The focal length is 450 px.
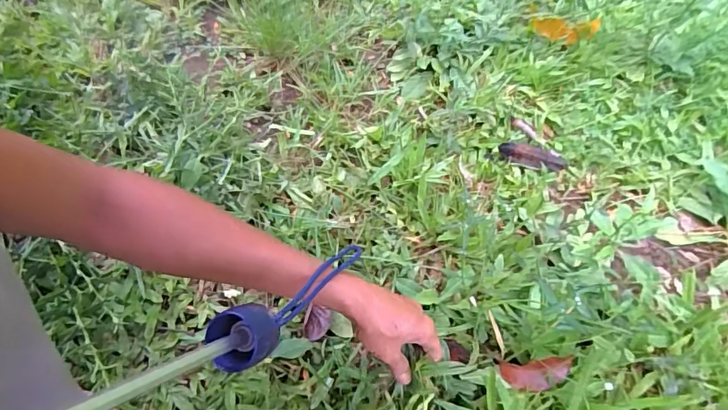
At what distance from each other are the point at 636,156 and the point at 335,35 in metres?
0.500

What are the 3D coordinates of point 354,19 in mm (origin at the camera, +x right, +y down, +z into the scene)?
(-21, -342, 835)

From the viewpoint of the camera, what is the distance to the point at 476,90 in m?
0.747

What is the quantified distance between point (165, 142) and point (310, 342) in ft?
1.176

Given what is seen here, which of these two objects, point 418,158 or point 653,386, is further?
point 418,158

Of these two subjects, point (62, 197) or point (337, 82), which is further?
point (337, 82)

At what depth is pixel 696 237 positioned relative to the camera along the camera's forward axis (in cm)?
63.4

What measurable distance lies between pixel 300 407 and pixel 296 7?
68.3cm

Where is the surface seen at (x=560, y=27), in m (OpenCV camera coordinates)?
(0.300, -0.275, 0.731)

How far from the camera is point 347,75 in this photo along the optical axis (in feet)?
2.529

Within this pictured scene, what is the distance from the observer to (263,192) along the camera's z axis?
0.601 m

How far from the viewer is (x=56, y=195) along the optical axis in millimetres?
277

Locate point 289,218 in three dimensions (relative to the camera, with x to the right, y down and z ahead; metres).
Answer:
(-0.103, 0.018, 0.601)

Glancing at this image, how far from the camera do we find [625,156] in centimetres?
68.7

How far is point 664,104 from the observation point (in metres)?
0.703

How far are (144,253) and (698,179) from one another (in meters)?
0.702

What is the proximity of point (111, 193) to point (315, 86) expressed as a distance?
0.502 metres

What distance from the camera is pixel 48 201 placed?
0.902 feet

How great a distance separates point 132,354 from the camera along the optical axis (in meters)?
0.491

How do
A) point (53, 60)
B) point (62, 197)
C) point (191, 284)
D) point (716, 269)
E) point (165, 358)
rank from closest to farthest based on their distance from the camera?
point (62, 197), point (165, 358), point (191, 284), point (716, 269), point (53, 60)

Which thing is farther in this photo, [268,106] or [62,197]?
[268,106]

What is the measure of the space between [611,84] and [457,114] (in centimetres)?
22.9

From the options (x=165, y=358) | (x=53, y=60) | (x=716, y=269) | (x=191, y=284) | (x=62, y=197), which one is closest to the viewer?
(x=62, y=197)
